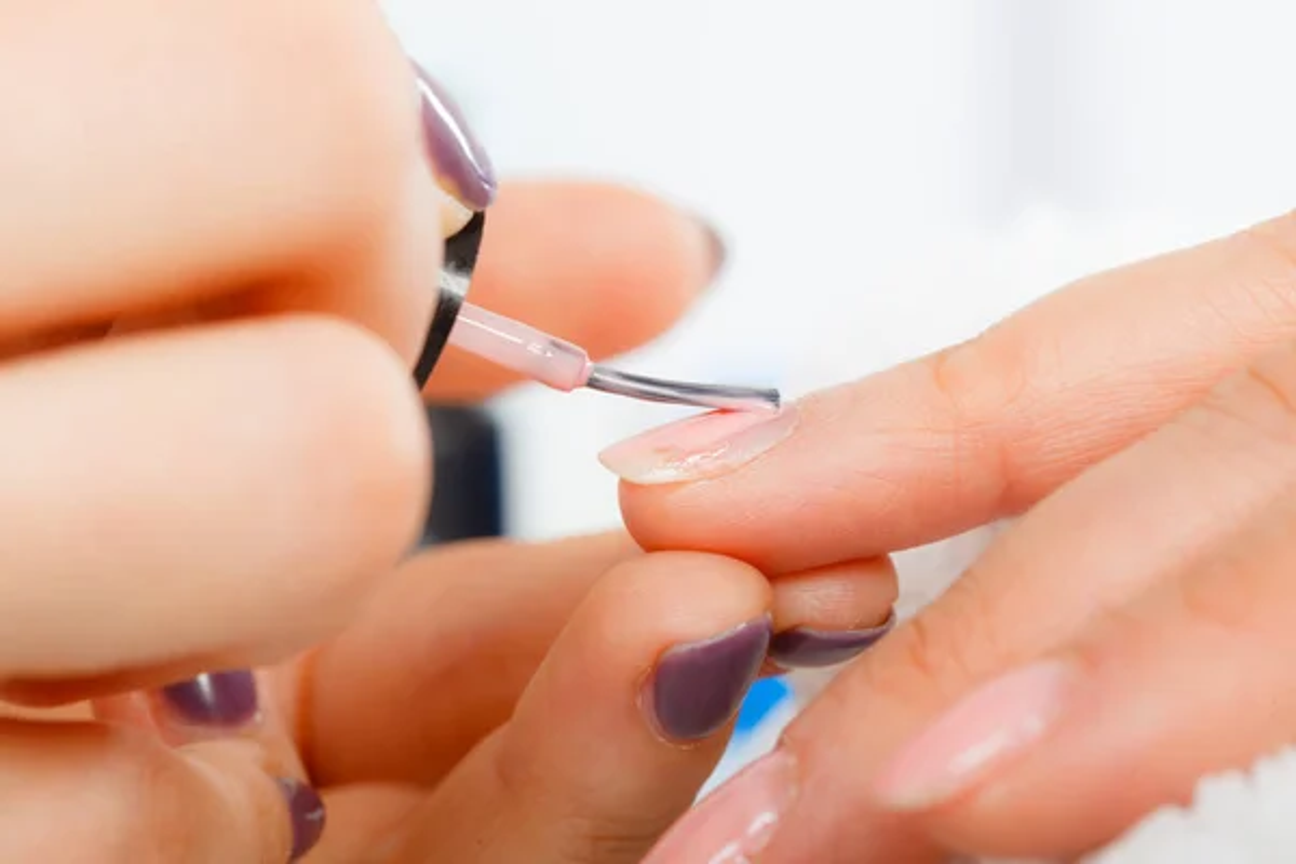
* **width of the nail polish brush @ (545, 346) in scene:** 4 mm
